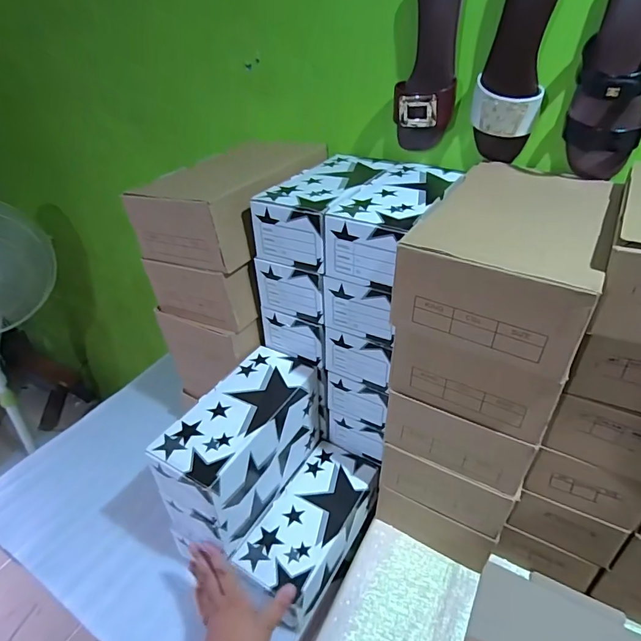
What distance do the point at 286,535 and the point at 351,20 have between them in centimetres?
83.1

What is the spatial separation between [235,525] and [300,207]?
47.9 centimetres

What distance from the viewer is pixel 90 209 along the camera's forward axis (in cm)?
153.7

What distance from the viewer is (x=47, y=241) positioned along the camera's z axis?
4.523ft

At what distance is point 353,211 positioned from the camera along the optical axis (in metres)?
0.556

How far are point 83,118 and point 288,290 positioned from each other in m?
1.266

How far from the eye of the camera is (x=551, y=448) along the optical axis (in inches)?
21.94

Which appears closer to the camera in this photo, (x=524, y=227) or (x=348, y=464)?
(x=524, y=227)

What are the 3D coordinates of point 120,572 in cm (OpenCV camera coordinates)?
(-34.3, 43.0, 72.7)

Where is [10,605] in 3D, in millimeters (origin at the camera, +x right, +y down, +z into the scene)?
(-1040, 958, 1427)

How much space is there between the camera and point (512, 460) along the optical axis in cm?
54.4

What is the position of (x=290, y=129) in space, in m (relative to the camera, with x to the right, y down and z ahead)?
(-0.060, -0.376, 0.839)

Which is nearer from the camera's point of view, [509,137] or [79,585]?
[509,137]

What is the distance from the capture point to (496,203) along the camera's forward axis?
537 millimetres

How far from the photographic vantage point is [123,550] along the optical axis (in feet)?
2.494

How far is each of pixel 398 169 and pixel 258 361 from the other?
1.318 ft

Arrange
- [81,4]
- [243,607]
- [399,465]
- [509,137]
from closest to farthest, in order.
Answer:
[243,607]
[509,137]
[399,465]
[81,4]

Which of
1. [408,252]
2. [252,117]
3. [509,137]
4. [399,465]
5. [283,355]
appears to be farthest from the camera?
[252,117]

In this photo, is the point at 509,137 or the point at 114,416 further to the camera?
the point at 114,416

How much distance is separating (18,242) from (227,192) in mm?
1061

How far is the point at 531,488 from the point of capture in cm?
60.5

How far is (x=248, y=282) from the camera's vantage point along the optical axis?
0.701m

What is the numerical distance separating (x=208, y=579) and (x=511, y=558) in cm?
48.5
